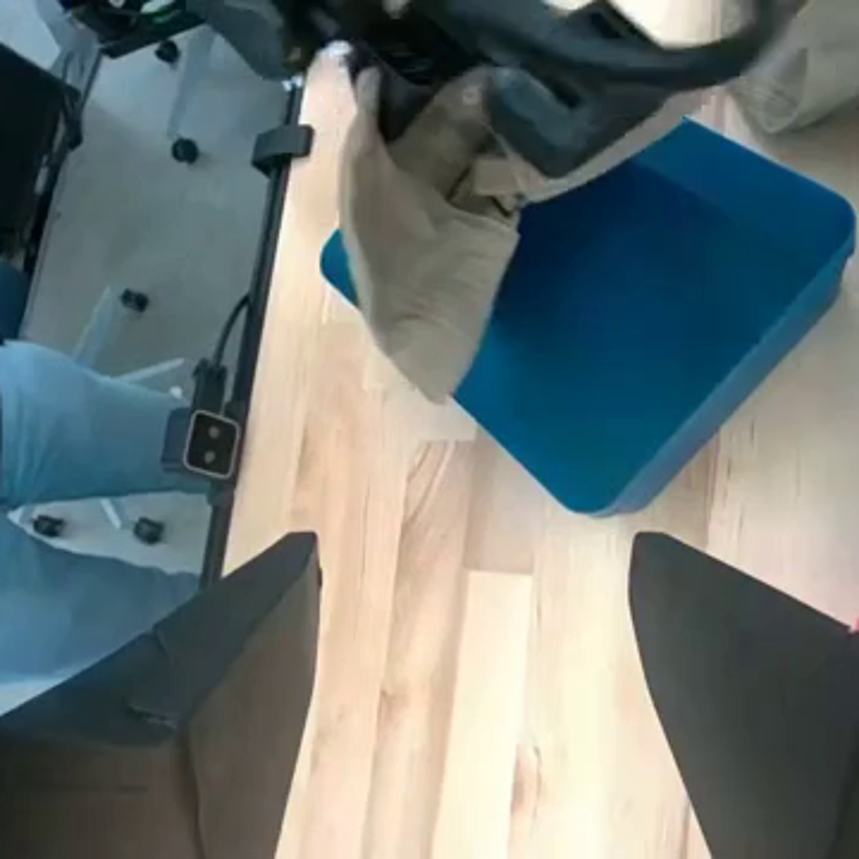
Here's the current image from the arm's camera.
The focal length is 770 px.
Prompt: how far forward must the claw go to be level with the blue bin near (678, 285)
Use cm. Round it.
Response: Looks like 34 centimeters.

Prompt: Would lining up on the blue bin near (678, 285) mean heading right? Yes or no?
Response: Yes

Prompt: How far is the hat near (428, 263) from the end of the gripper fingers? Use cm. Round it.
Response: I estimate 25 centimeters.

